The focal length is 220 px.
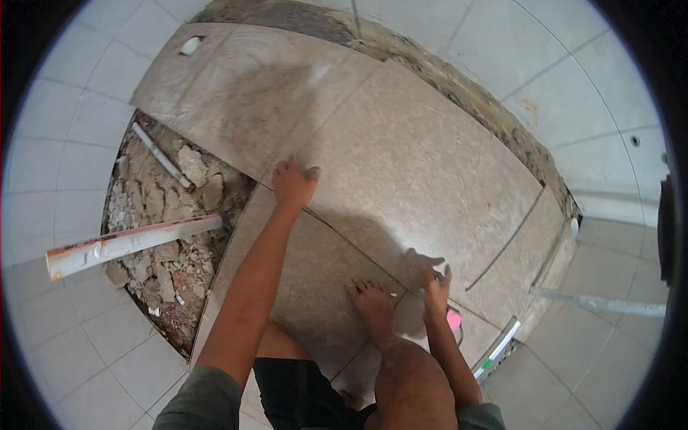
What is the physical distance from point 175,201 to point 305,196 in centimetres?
66.5

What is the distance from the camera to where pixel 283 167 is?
1.578 ft

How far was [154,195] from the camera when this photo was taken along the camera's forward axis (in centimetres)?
68.3

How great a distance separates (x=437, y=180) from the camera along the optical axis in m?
0.529

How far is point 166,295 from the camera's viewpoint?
32.55 inches

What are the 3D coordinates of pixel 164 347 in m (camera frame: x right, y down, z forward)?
(-0.873, 0.582, 0.727)

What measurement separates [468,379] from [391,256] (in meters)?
0.361

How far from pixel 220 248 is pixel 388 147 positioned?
66.4cm

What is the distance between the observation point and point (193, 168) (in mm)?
691

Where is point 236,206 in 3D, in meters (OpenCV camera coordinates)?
(-0.361, -0.089, 0.715)

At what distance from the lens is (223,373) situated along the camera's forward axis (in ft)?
0.609

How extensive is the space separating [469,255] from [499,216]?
0.157 m

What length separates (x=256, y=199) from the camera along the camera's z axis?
0.588 metres

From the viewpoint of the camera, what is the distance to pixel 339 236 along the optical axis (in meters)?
0.568

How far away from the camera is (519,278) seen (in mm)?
533

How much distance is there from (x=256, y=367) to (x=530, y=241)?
3.033 feet

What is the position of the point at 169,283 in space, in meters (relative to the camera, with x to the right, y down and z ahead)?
(-0.818, 0.252, 0.808)

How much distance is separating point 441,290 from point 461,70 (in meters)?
0.718

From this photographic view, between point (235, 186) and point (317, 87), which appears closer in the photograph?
point (317, 87)

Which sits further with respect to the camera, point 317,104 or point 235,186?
point 235,186
